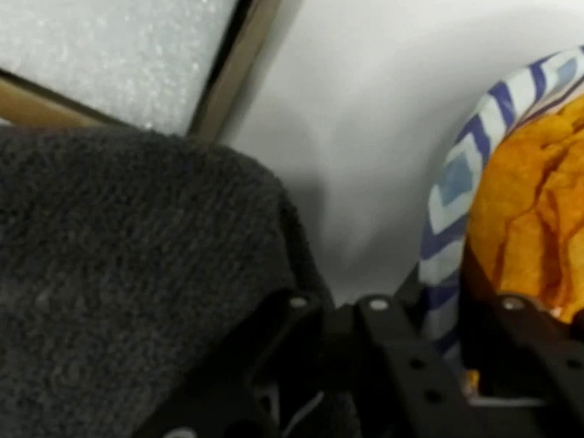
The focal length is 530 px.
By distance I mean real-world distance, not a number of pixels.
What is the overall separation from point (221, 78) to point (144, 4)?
1.03 inches

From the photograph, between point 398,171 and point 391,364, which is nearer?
point 391,364

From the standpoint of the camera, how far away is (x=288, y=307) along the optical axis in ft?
0.40

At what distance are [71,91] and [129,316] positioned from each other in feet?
0.19

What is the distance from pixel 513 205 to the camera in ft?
0.52

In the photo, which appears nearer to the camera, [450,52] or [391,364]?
[391,364]

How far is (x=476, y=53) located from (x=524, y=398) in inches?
4.65

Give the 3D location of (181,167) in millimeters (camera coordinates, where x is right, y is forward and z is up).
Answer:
(-27, 138, 13)

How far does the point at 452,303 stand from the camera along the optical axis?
0.14 m

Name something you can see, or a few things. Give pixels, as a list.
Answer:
- dark grey fuzzy cloth (73, 285)

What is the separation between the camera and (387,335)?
0.11 m

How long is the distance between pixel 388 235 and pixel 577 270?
6.1 centimetres

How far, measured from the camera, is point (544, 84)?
5.51 inches

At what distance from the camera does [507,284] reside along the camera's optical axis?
0.16 metres

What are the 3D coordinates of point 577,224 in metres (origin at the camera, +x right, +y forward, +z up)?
(0.088, 0.157, -0.002)

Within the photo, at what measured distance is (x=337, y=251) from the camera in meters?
0.19

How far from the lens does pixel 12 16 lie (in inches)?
5.35

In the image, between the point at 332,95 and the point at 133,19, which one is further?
the point at 332,95
